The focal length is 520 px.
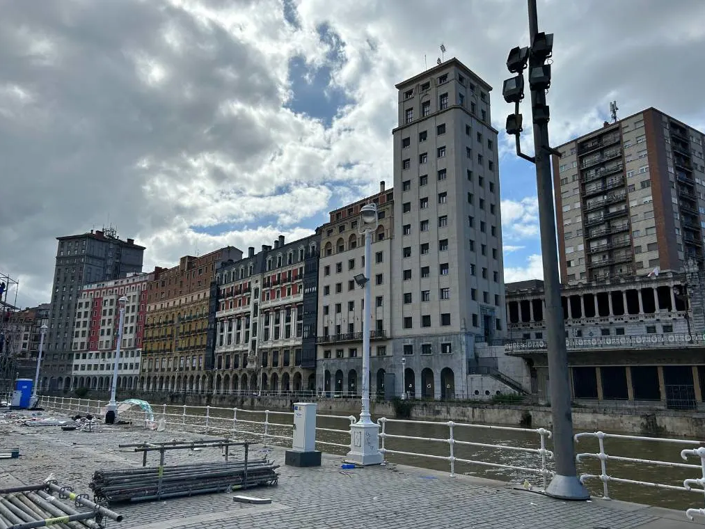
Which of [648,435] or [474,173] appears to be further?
[474,173]

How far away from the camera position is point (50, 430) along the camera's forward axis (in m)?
23.3

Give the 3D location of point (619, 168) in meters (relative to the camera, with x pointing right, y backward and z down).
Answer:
(37.83, -73.92, -13.64)

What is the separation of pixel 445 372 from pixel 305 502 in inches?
1942

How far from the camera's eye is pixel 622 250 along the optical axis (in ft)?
237

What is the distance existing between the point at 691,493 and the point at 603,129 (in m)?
73.9

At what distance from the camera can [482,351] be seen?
5475 centimetres

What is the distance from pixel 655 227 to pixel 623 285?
1231 centimetres

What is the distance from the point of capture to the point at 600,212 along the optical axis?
2982 inches

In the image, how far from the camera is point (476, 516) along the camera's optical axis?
749 cm

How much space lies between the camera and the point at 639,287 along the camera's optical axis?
60433 mm

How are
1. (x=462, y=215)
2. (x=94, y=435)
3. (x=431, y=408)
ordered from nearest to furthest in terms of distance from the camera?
(x=94, y=435) < (x=431, y=408) < (x=462, y=215)

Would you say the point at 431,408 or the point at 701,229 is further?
the point at 701,229

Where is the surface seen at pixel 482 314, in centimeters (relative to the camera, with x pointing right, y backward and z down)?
(1444, -5797, 552)

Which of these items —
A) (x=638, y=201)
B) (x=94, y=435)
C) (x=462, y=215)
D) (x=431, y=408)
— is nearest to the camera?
(x=94, y=435)

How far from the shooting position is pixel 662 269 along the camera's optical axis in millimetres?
66608

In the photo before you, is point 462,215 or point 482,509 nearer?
point 482,509

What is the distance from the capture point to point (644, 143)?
233 ft

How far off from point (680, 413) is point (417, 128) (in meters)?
43.8

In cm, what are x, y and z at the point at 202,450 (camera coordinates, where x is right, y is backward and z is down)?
(-472, -1642, 584)

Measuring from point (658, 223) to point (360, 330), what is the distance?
135 ft

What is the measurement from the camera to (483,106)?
6728 cm

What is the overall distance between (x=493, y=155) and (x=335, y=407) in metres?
36.6
